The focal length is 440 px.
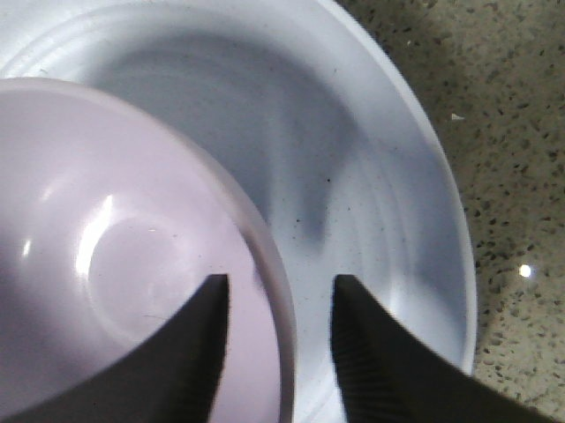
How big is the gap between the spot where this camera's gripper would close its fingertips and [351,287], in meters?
0.022

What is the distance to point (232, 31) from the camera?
13.6 centimetres

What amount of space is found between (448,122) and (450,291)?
0.049 meters

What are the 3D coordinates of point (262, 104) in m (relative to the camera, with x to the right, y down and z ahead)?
(-0.006, -0.029, 0.139)

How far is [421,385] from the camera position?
0.069m

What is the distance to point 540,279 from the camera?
0.133 metres

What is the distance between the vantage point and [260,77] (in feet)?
0.450

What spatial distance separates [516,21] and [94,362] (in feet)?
0.578

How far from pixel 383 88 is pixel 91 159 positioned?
93 mm

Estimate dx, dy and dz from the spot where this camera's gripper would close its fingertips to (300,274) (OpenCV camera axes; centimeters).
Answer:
(0.6, -0.5, 2.0)

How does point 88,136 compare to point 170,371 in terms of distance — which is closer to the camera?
point 170,371

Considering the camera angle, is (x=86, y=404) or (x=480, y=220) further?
(x=480, y=220)

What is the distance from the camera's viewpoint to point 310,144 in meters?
0.136

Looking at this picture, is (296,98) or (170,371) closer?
(170,371)

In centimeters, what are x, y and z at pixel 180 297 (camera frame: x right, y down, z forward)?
(-3.6, 3.5, 15.3)

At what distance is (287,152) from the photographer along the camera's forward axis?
0.139 metres

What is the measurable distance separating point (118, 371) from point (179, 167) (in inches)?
2.93

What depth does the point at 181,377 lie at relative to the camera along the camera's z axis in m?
0.080

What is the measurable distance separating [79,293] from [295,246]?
0.267ft

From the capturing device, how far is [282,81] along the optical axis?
135 mm

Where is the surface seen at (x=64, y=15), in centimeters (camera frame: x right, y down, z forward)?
(-7.3, -6.1, 14.7)

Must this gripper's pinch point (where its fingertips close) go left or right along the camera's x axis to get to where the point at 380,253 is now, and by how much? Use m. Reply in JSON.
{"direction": "right", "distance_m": 0.030}

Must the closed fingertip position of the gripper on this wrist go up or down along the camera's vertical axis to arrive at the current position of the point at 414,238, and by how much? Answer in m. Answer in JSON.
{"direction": "up", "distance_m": 0.018}

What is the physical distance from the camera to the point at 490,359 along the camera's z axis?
0.449 feet

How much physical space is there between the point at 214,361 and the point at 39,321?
0.249ft
